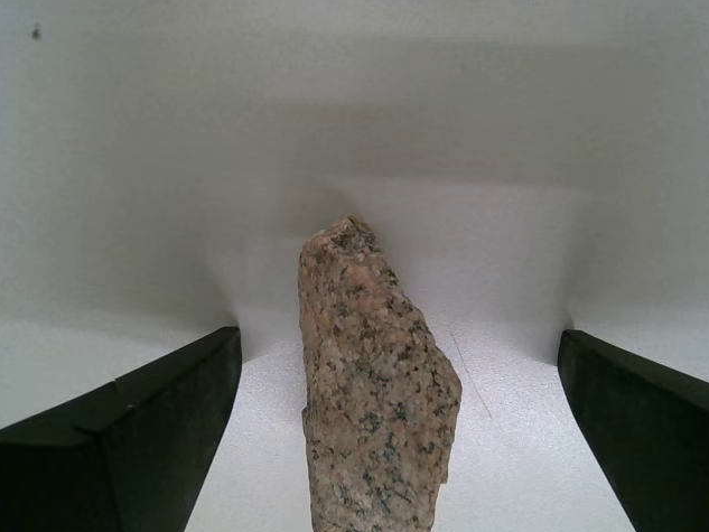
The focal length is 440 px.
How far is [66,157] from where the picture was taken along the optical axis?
3.89 inches

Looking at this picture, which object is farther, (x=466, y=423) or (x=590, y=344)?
(x=466, y=423)

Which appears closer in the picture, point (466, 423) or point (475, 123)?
point (475, 123)

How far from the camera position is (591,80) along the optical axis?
0.09m

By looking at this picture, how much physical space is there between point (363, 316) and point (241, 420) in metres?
0.06

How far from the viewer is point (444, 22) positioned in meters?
0.09

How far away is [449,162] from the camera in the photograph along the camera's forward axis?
0.10 m

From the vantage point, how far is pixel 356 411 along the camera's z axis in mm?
80

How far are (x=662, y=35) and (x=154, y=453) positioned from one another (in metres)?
0.13

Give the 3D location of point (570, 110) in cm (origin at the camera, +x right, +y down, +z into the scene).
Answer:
(4.7, -3.4, 9.4)

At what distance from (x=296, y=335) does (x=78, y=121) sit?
68 mm

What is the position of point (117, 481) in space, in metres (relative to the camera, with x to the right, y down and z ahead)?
(-0.034, 0.031, 0.062)

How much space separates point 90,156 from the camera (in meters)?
0.10

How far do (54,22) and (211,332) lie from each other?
0.242 ft

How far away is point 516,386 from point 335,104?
83 millimetres

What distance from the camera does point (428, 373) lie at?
7.3cm

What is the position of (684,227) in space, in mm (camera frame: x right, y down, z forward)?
(78, -9, 101)

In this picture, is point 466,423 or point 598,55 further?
point 466,423

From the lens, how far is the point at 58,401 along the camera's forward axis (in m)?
0.11

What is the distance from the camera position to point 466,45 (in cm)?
9.1

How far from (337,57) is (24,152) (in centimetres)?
7.3
